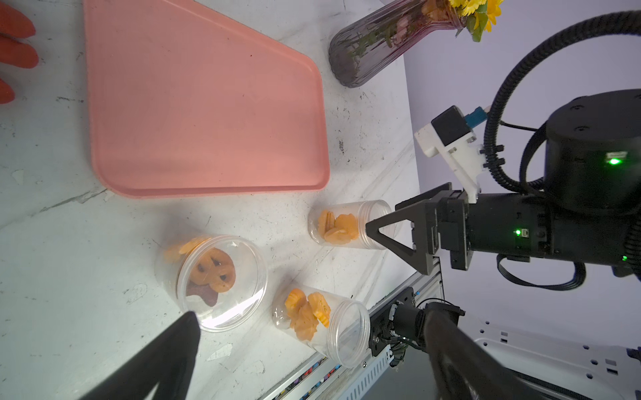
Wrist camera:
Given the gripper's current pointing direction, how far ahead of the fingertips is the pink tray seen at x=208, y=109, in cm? Around 23.6 cm
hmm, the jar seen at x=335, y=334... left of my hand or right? Right
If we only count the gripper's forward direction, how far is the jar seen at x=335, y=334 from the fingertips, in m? Around 0.092 m
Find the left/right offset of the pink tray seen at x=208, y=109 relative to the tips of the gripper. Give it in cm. 13.4 cm left
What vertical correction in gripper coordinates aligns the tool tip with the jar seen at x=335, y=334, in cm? 14.5 cm down
